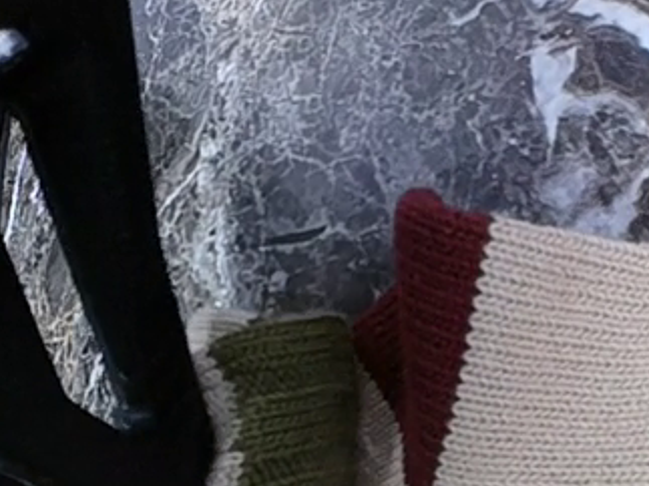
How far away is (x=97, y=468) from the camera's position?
74 millimetres

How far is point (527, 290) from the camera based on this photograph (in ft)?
0.261

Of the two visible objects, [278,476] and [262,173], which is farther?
[262,173]

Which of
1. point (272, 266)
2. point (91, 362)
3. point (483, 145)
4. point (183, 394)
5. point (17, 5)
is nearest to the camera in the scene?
point (17, 5)

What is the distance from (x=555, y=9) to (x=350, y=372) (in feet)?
0.236

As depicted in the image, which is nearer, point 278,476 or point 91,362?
point 278,476

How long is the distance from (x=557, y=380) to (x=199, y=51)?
0.153 metres

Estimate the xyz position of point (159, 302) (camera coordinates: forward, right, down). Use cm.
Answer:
(8.5, -2.1, 0.7)

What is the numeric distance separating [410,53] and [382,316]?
5.6 cm

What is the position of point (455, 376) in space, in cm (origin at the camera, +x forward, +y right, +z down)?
(8.2, 1.6, 1.6)

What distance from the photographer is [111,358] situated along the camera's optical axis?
0.085 meters

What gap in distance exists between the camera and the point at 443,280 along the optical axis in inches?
3.30

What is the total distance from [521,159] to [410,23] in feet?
0.151

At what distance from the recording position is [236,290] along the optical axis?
0.470 feet

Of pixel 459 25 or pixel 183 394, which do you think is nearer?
pixel 183 394

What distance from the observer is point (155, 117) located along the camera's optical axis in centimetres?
20.1

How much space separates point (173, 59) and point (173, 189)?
5.4 cm

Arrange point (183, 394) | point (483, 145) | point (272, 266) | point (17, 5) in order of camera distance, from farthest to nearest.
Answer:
point (272, 266)
point (483, 145)
point (183, 394)
point (17, 5)

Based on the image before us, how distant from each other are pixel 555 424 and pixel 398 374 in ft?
0.096

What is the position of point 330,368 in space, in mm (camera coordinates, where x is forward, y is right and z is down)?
(104, 1, 19)

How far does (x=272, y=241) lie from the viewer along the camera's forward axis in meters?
0.141

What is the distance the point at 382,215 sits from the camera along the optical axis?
0.123 meters

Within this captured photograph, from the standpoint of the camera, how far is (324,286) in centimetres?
12.6
